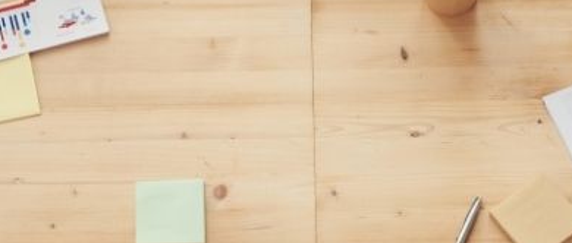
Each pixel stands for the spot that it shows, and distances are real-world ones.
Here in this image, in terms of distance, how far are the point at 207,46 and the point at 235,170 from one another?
0.17 m

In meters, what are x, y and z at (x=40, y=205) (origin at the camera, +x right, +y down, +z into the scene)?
(-0.28, 0.10, 1.23)

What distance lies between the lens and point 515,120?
1230 mm

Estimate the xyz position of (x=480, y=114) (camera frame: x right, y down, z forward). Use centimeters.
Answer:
(23, -1, 124)

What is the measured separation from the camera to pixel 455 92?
125cm

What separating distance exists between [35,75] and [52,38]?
0.16 feet

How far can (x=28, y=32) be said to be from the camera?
131 cm

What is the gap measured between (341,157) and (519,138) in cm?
21

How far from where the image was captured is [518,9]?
1291mm

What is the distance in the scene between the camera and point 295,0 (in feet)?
4.30

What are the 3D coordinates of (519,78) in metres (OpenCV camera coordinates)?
(0.28, -0.05, 1.25)

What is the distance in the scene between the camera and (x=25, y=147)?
4.12 feet

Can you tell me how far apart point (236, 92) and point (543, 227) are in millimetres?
386

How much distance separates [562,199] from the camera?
3.88 ft

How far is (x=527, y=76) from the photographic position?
1.25 metres

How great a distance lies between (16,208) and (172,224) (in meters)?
0.18

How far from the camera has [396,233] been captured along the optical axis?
1183 mm

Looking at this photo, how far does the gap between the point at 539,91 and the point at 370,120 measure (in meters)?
0.20
